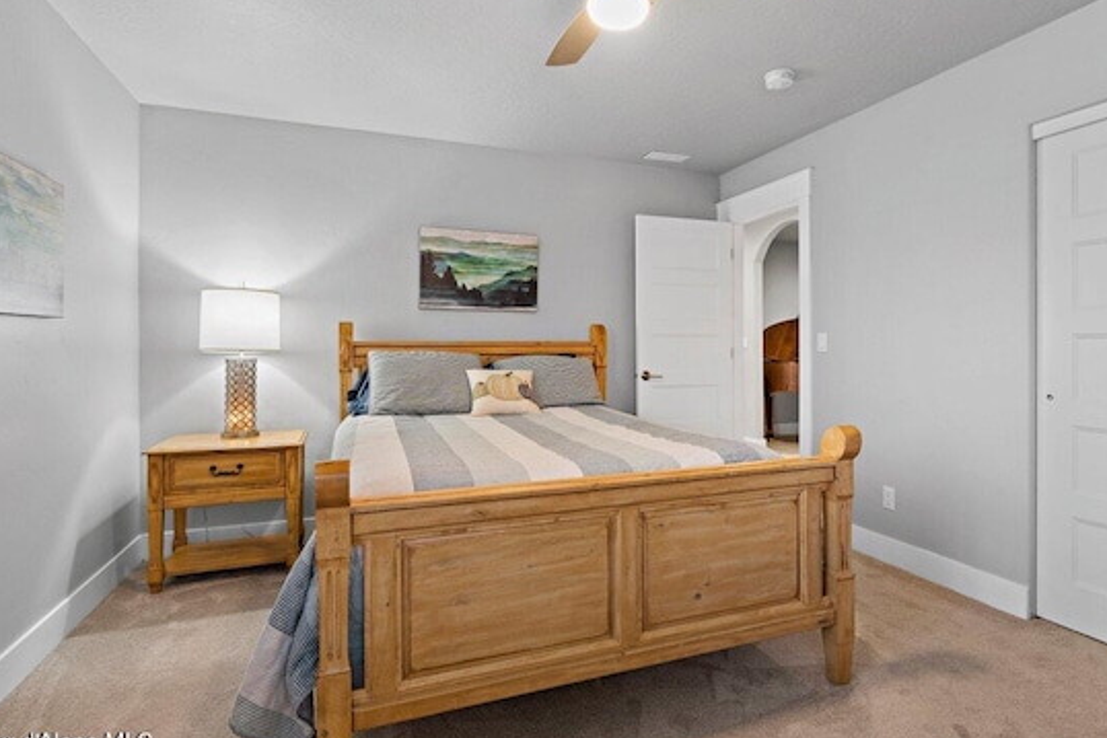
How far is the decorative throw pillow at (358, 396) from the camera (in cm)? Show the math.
Edge pixels: (363, 371), (361, 415)
Physical size ≈ 25.3 cm
Size in pixels = sqrt((363 - 361)^2 + (415 - 371)^2) = 44 px
Focal length ≈ 610 px
Depth = focal length * physical size / size in pixels = 610 * 25.3 / 44 = 350.8 cm
